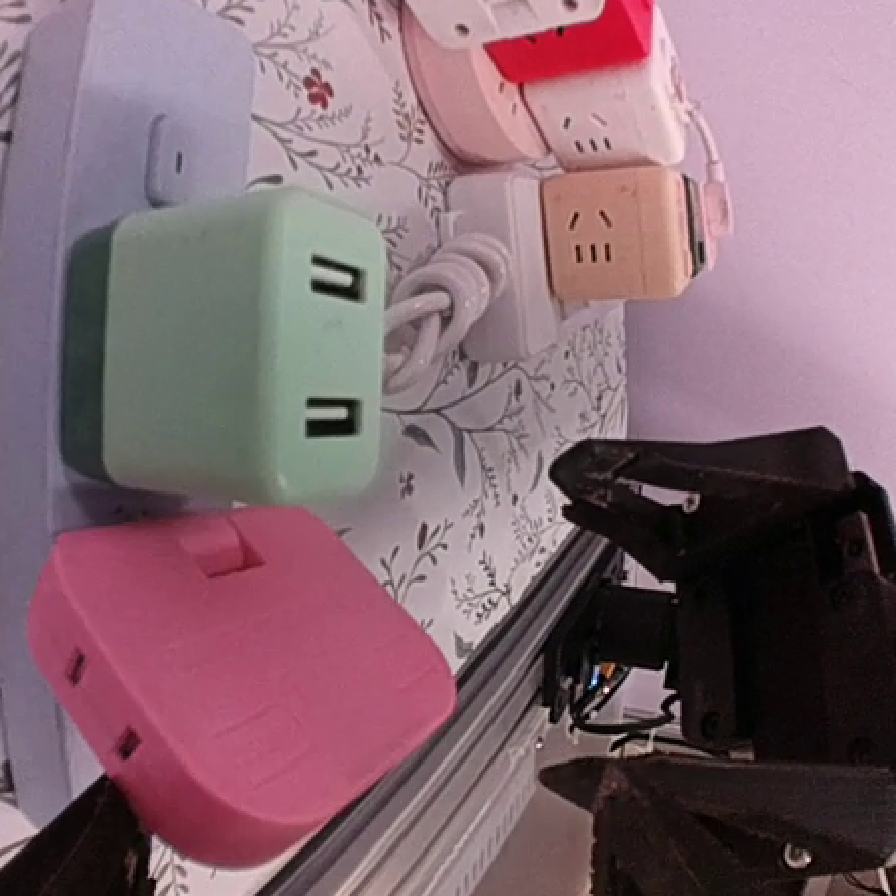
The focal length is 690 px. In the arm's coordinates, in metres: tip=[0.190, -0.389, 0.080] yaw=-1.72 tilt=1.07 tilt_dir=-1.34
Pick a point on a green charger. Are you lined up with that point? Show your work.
Green charger: pixel (223, 324)
Going straight down, the gripper lands at: (59, 673)
Offset right in the image ≈ -0.011 m, after correcting for the viewing angle (in raw pixels, the point is right of the landing spot)
Offset up in the image ≈ 0.068 m
Image right, in the arm's axes = (cos(yaw), sin(yaw)) = (cos(-1.72), sin(-1.72)) = (-0.149, -0.989)
Image up, in the arm's axes = (-sin(yaw), cos(yaw)) = (0.989, -0.149)
Move = offset right * image right + offset up * image up = -0.011 * (-0.149, -0.989) + 0.068 * (0.989, -0.149) = (0.069, 0.001) m
Target = tip + move = (0.190, -0.389) + (0.069, 0.001) = (0.259, -0.388) m
Distance to move = sqrt(0.069^2 + 0.001^2) = 0.069 m
Lined up (within 0.02 m)? 0.069 >= 0.02, so no
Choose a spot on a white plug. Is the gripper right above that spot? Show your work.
White plug: pixel (462, 7)
Going straight down, the gripper lands at: (59, 673)
Offset right in the image ≈ 0.121 m
Offset up in the image ≈ 0.187 m
Image right, in the arm's axes = (cos(yaw), sin(yaw)) = (cos(-1.72), sin(-1.72)) = (-0.149, -0.989)
Image up, in the arm's axes = (-sin(yaw), cos(yaw)) = (0.989, -0.149)
Move = offset right * image right + offset up * image up = 0.121 * (-0.149, -0.989) + 0.187 * (0.989, -0.149) = (0.167, -0.148) m
Target = tip + move = (0.190, -0.389) + (0.167, -0.148) = (0.357, -0.537) m
Distance to move = sqrt(0.167^2 + (-0.148)^2) = 0.223 m
Lined up (within 0.02 m)? 0.223 >= 0.02, so no
